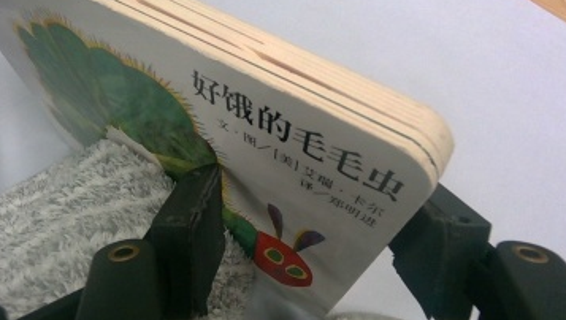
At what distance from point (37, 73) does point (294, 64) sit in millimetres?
119

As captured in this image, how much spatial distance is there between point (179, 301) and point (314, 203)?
0.034 m

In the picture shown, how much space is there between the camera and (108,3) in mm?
68

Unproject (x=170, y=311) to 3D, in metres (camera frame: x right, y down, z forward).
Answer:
(-0.023, 0.031, 0.068)

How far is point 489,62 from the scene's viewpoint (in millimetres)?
251

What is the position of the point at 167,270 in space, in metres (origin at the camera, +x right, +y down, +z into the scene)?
(-0.023, 0.022, 0.067)

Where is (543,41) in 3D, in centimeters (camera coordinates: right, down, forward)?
(19.4, -8.8, 26.4)

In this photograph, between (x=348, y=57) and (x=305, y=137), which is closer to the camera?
(x=305, y=137)

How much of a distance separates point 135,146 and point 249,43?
68mm

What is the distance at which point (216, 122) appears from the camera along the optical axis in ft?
0.242

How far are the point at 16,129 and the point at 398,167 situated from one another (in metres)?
0.252

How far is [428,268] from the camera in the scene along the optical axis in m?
0.076

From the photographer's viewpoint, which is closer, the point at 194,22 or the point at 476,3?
the point at 194,22

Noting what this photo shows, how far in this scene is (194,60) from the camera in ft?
0.212

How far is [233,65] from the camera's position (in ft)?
0.198

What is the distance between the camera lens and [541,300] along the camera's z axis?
2.15 inches

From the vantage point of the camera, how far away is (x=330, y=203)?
0.237 ft

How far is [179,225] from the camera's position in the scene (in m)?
0.065

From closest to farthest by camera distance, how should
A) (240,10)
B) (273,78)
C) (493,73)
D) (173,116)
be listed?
(273,78) < (173,116) < (493,73) < (240,10)

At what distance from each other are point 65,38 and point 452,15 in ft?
0.929

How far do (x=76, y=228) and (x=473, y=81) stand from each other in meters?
0.251

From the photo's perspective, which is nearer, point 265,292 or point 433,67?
point 265,292

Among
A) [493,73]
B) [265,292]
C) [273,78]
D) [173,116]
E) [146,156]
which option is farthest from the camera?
[493,73]
